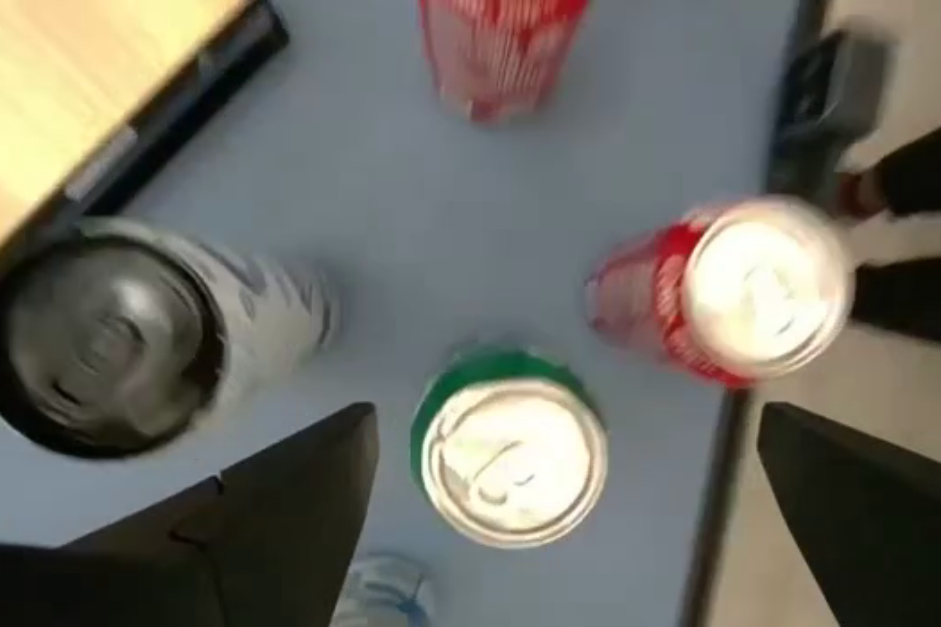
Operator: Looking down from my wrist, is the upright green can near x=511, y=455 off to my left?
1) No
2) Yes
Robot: 2) Yes
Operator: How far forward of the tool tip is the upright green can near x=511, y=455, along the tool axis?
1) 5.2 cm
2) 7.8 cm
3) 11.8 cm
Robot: 1) 5.2 cm
